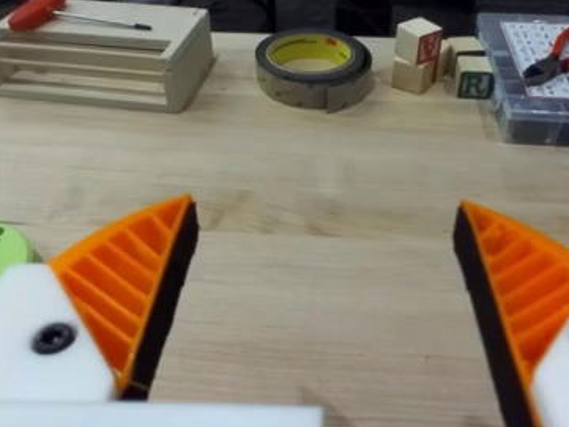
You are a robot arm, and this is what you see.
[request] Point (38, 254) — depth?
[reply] 395 mm.
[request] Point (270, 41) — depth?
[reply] 566 mm.
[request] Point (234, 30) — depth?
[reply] 2589 mm.
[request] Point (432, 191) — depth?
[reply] 433 mm.
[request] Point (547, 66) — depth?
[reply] 480 mm.
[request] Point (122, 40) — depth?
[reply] 515 mm.
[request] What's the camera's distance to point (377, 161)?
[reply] 460 mm.
